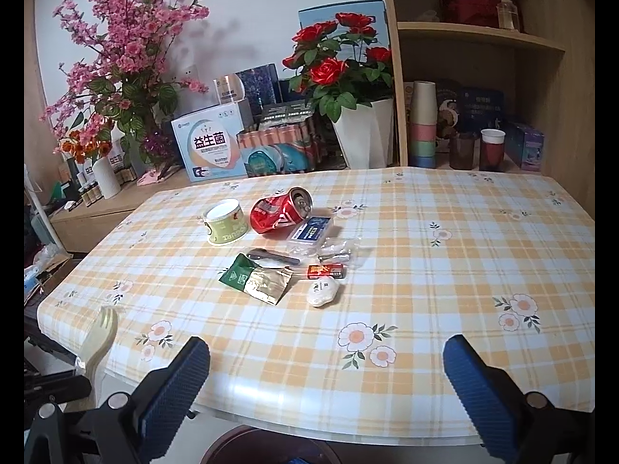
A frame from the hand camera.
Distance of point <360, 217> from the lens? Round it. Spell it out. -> fifty-one centimetres
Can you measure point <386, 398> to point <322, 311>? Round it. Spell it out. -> fourteen centimetres
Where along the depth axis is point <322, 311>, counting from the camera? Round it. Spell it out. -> thirty-four centimetres
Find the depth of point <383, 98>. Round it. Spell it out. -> sixty-four centimetres
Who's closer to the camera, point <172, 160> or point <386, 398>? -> point <386, 398>
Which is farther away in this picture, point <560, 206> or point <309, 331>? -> point <560, 206>
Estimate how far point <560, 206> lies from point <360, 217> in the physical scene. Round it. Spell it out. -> forty-four centimetres
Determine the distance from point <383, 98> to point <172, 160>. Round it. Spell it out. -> ninety-one centimetres
